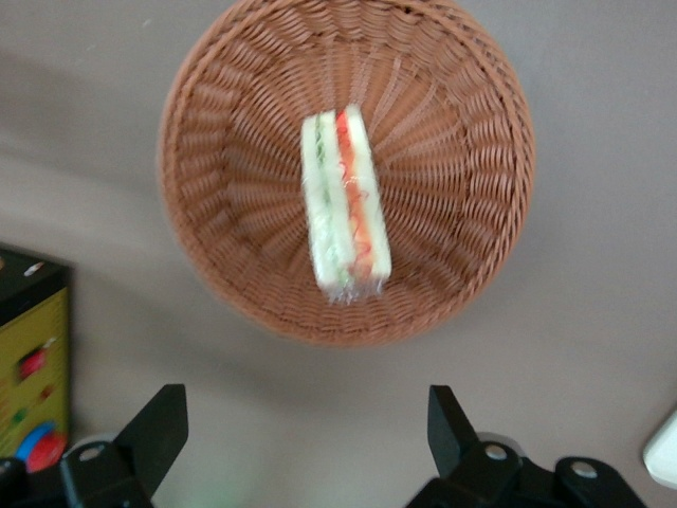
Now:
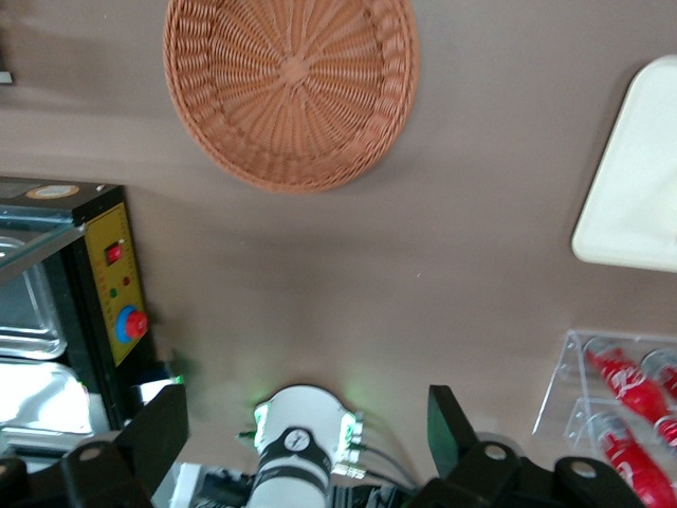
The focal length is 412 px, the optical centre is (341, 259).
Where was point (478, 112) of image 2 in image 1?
[572, 281]
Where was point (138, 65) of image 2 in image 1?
[124, 119]
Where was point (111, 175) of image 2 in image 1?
[57, 247]
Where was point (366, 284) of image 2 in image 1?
[370, 444]
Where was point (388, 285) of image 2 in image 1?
[398, 450]
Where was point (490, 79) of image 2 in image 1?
[599, 246]
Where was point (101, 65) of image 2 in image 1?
[71, 107]
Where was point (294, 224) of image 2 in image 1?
[294, 359]
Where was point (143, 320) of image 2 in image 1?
[60, 444]
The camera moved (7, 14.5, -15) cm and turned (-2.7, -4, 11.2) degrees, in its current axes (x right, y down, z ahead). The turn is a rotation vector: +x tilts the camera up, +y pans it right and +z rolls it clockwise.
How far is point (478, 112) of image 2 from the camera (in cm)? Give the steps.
Match in image 1: (572, 281)
Lens distortion: small
Without the rotation = (572, 281) rotated by (2.7, 4, -11.2) degrees = (609, 212)
Shift in x = 609 - 478 = 131 px
Pixels from centre = 609 - 341 = 268 px
Depth = (focal length · move right - pixels from centre · move ahead) / shift = (412 · 7 - 268 · (-15)) / 131 = (2884 - (-4020)) / 131 = 6904 / 131 = 52.7 cm
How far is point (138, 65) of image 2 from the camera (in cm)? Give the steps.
Match in image 1: (124, 119)
Lens distortion: small
Without the rotation = (124, 119) rotated by (2.7, 4, -11.2) degrees = (132, 144)
Shift in y = 144 - 65 = 79 px
Pixels from centre = 144 - 259 = -115 px
Depth = (focal length · move down - pixels from centre · move ahead) / shift = (412 · 14.5 - (-115) · (-15)) / 79 = (5974 - 1725) / 79 = 4249 / 79 = 53.8 cm
